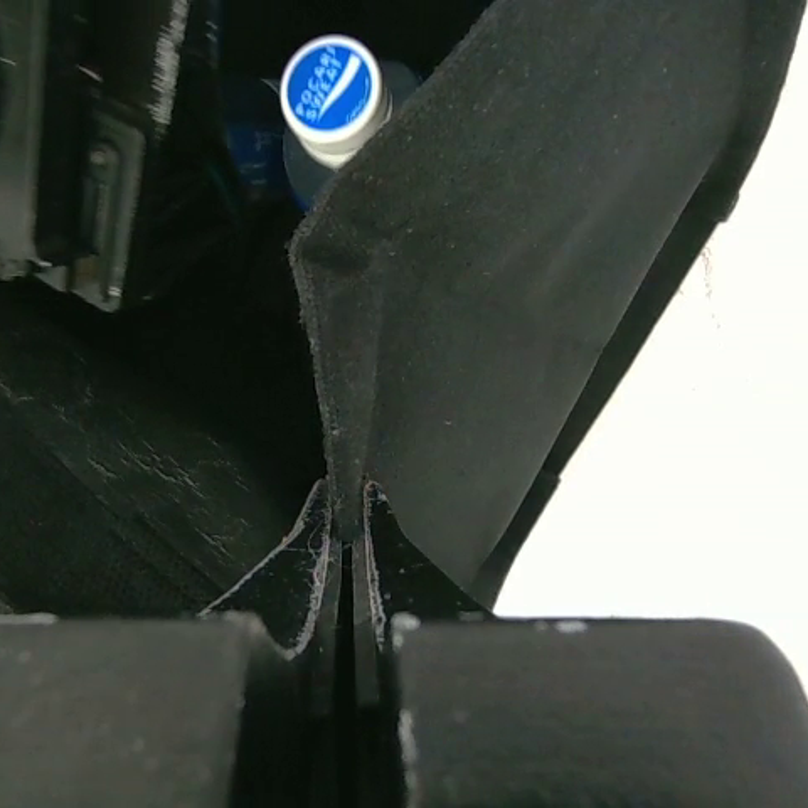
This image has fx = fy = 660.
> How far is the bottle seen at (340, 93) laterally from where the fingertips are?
Left by 3 mm.
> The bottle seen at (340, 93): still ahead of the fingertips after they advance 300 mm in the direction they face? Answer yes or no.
No.
